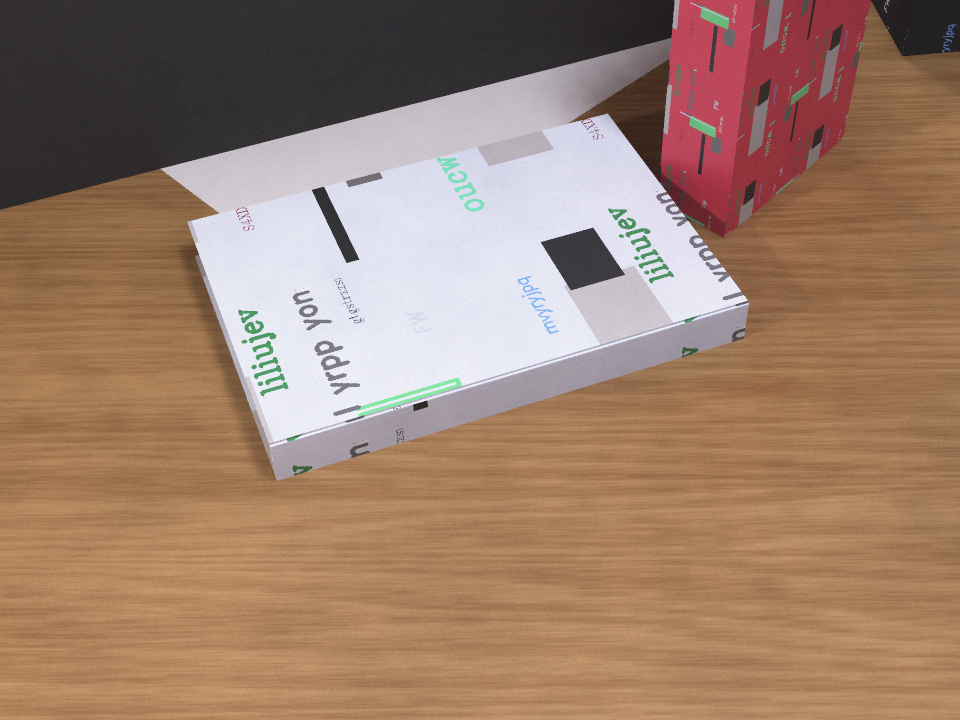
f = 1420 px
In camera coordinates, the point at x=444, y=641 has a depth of 469 mm.
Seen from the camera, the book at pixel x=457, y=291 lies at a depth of 556 mm.
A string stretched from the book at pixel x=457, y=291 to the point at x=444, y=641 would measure 148 mm.
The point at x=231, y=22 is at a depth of 608 mm.
